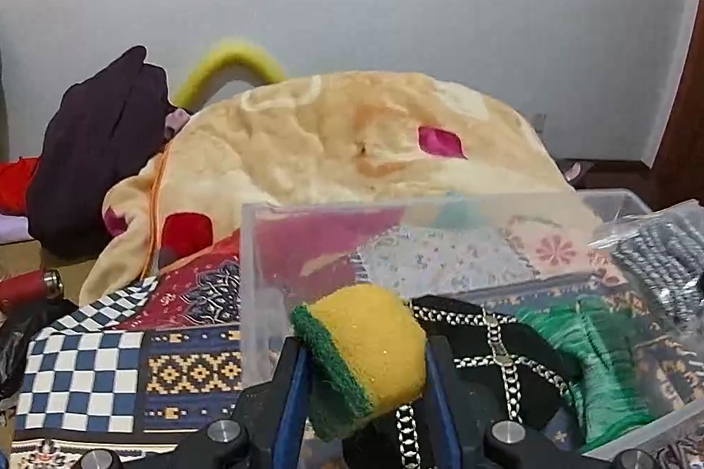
Sliding the dark garment located at (107, 125) over to the yellow sponge would move it in the image in this vertical direction: down.
Moving the dark garment located at (107, 125) over to the green cloth located at (587, 331) requires a horizontal shift in the frame to the right.
In this photo, the way the dark garment located at (107, 125) must go, left or right, to reach the yellow sponge is right.
The dark garment located at (107, 125) is the target; the vertical direction the green cloth located at (587, 331) needs to travel in the image is up.
the dark garment located at (107, 125) is the destination; in depth from the camera, the yellow sponge goes farther
the green cloth located at (587, 331) is the destination; in depth from the camera, the yellow sponge goes farther
